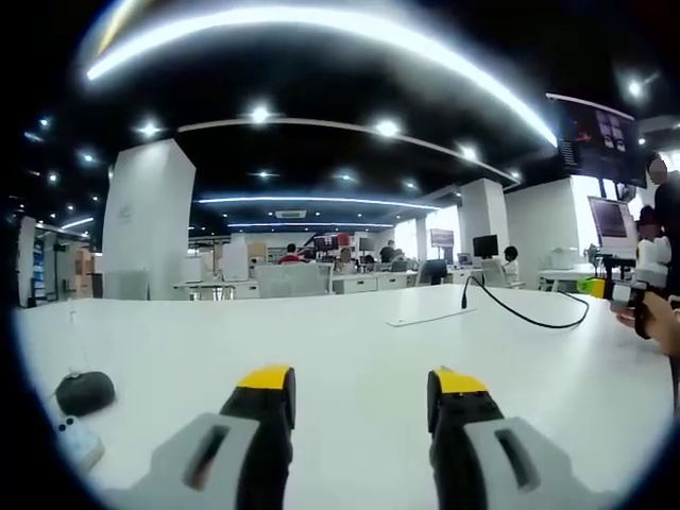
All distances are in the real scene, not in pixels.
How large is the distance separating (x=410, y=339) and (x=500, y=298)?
1.796ft

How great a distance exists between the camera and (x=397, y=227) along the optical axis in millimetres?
6349

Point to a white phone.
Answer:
(74, 442)

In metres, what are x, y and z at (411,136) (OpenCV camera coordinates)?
(0.831, -1.874, 2.904)

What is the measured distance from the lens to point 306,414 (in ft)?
0.623

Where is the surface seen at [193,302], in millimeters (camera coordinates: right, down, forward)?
(-748, 185, 826)

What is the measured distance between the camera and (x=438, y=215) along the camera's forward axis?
6.127m

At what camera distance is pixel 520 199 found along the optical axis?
4.328 m

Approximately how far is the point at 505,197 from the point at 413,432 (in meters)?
6.303

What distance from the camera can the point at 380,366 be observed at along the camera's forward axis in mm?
308

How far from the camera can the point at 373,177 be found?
4.724m

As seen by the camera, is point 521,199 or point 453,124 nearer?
point 453,124

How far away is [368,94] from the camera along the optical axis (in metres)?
2.213

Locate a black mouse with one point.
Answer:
(85, 392)

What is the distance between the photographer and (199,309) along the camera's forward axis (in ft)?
2.241

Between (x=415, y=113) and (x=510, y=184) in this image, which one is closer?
(x=415, y=113)

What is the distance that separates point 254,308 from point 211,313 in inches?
6.53

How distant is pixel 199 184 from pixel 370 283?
4380 mm

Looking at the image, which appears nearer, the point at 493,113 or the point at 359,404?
the point at 359,404
